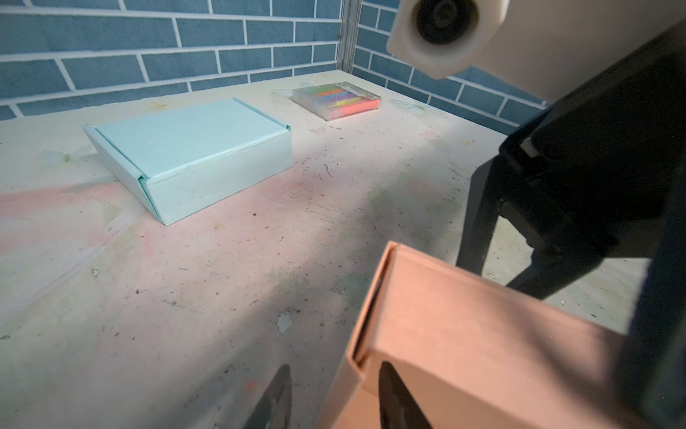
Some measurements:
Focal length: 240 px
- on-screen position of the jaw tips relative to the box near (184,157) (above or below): below
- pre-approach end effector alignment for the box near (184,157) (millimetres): left 124 and up 51
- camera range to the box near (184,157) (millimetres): 204
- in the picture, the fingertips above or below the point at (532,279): below
